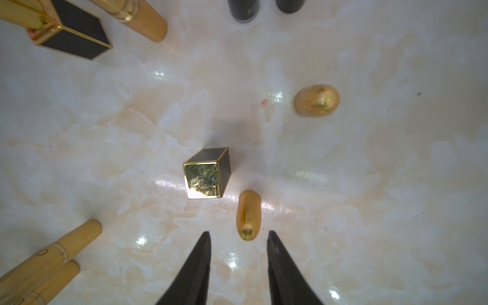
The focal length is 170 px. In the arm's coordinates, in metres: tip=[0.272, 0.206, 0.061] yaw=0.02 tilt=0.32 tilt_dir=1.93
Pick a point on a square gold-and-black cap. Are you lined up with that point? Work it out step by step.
Square gold-and-black cap: at (207, 173)
Going straight down, the gripper lands at: (242, 227)
Error right in the image ≈ -0.021 m
Error up in the image ≈ 0.033 m
Image right, in the arm's axes = (cos(yaw), sin(yaw)) = (cos(0.02), sin(0.02)) = (1.000, 0.020)
Image up, in the arm's axes = (-sin(yaw), cos(yaw)) = (-0.020, 1.000)
Move = error right · image right + error up · image up = -0.021 · (1.000, 0.020) + 0.033 · (-0.020, 1.000) = (-0.022, 0.033) m
Goal = tip + move = (0.272, 0.206) + (-0.022, 0.033) = (0.250, 0.239) m
Distance to move = √((-0.022)² + 0.033²) = 0.040 m
Lined up (within 0.02 m)? 0.040 ≥ 0.02, so no
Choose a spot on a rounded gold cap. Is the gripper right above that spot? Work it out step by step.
Rounded gold cap: at (248, 215)
Going straight down, the gripper lands at: (242, 227)
Error right in the image ≈ 0.004 m
Error up in the image ≈ 0.005 m
Image right, in the arm's axes = (cos(yaw), sin(yaw)) = (cos(0.02), sin(0.02)) = (1.000, 0.020)
Image up, in the arm's axes = (-sin(yaw), cos(yaw)) = (-0.020, 1.000)
Move = error right · image right + error up · image up = 0.004 · (1.000, 0.020) + 0.005 · (-0.020, 1.000) = (0.004, 0.005) m
Goal = tip + move = (0.272, 0.206) + (0.004, 0.005) = (0.276, 0.211) m
Distance to move = √(0.004² + 0.005²) = 0.006 m
Lined up (within 0.02 m)? 0.006 < 0.02, so yes
